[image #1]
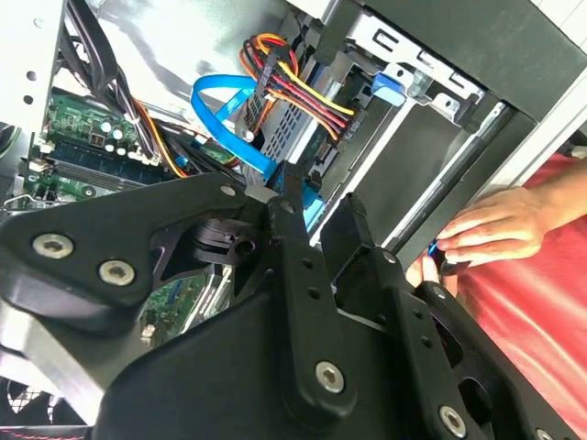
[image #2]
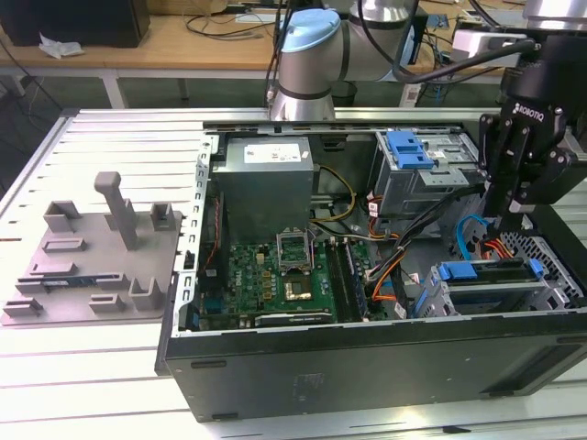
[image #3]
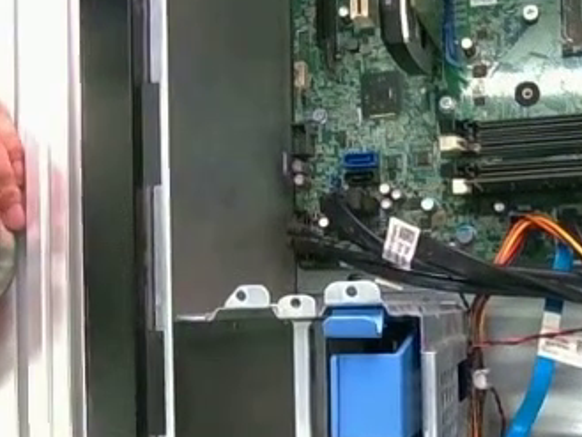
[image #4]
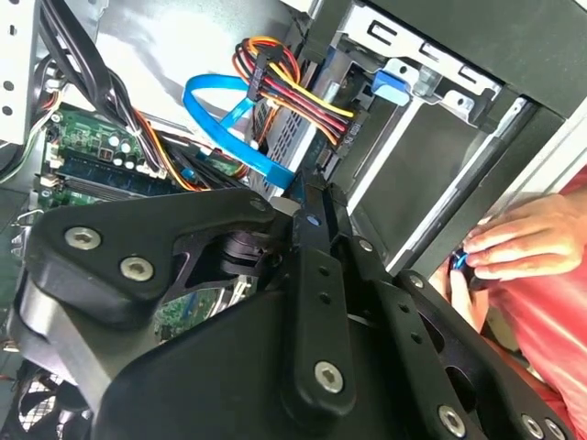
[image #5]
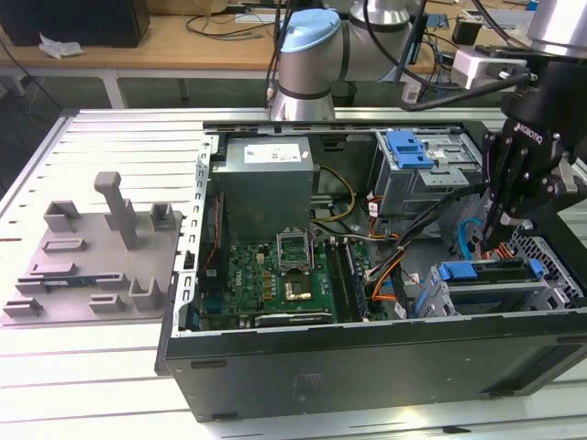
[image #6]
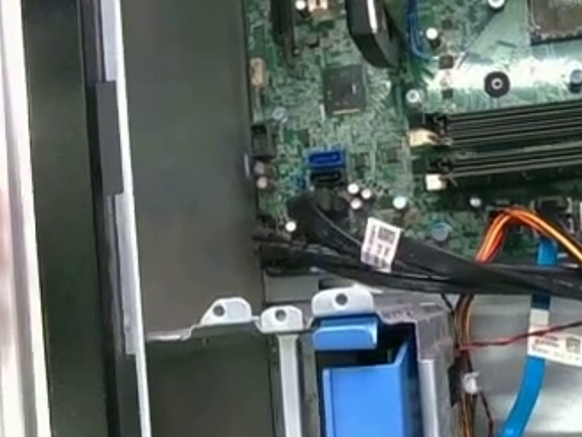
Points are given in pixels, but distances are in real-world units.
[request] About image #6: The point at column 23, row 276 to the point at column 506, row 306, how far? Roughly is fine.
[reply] I'd say 27 cm.
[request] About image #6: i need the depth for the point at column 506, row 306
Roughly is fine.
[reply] I'd say 30 cm.
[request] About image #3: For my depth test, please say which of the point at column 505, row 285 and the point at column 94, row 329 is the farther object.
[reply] The point at column 505, row 285 is more distant.
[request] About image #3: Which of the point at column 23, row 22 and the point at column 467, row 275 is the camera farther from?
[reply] The point at column 23, row 22, by depth.
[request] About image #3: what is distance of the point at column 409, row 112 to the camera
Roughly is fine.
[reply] I'd say 35 cm.
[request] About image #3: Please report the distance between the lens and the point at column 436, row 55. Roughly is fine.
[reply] The camera is 33 cm from the point at column 436, row 55.
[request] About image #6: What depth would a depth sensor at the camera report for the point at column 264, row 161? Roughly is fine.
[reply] I'd say 35 cm.
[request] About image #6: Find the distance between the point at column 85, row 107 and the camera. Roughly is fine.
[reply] 20 cm or so.
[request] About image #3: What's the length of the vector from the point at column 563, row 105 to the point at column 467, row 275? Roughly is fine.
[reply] Close to 11 cm.
